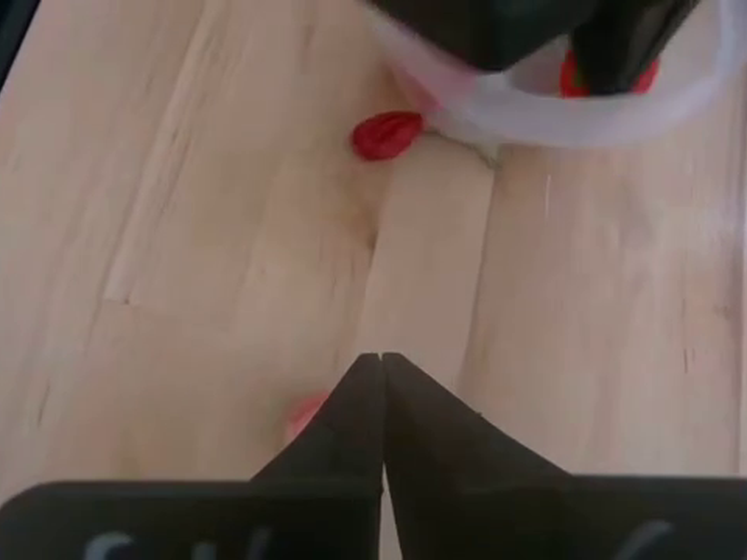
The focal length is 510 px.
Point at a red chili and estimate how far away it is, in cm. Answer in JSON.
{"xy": [388, 133], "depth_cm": 20.4}
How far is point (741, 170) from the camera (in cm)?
25.5
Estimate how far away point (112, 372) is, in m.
0.17
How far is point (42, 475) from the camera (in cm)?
15.9
